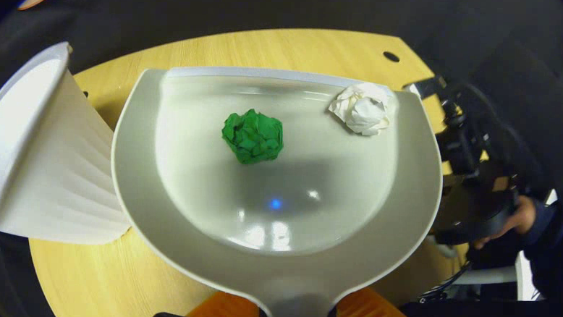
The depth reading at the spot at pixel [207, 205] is 13.8 cm.
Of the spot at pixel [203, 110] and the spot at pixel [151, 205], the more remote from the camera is the spot at pixel [203, 110].
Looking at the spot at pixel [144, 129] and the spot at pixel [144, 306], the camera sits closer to the spot at pixel [144, 129].
